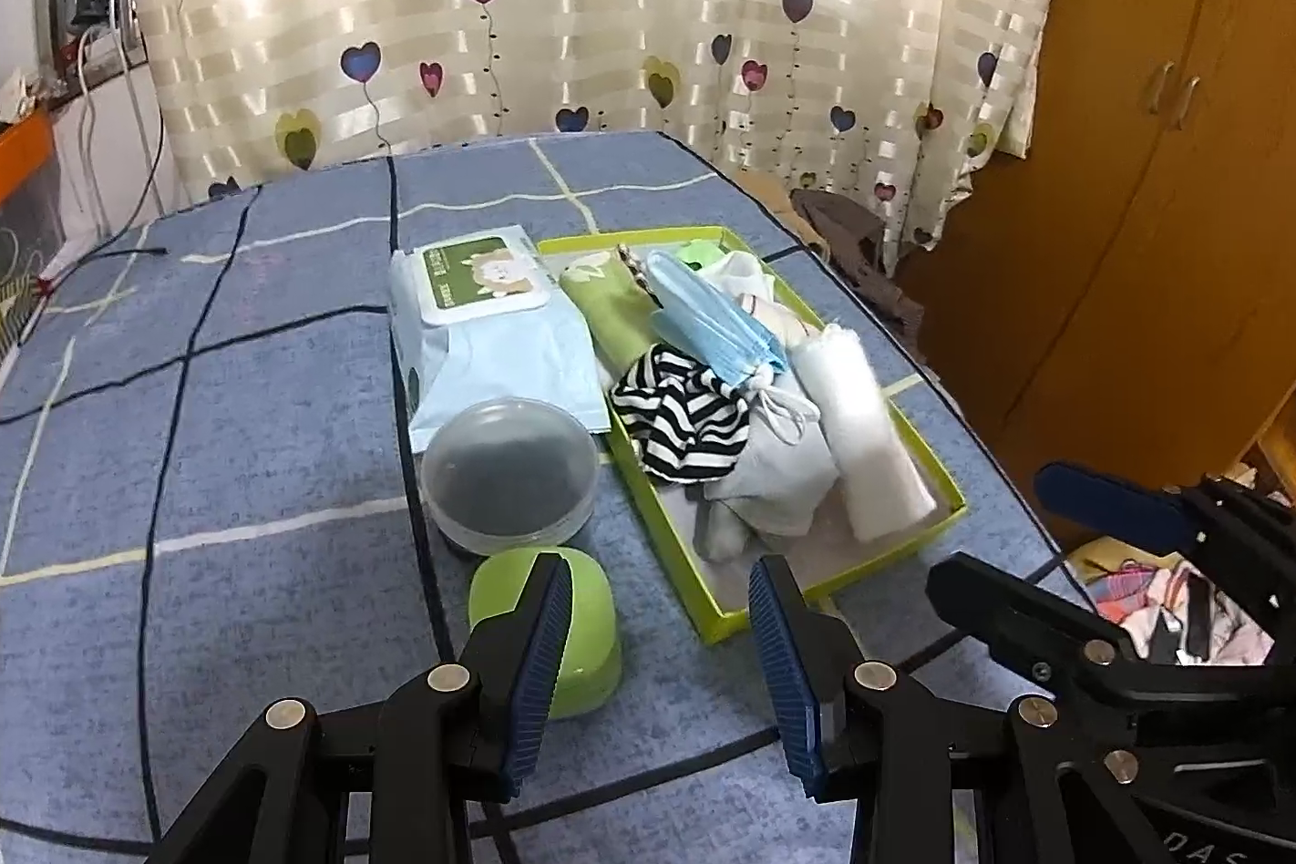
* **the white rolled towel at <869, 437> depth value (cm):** 25
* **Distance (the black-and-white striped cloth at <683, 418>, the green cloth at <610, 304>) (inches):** 5
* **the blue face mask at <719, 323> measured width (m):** 0.03
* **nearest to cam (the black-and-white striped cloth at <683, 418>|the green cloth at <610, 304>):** black-and-white striped cloth
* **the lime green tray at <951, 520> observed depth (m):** 0.25
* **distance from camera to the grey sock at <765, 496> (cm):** 24
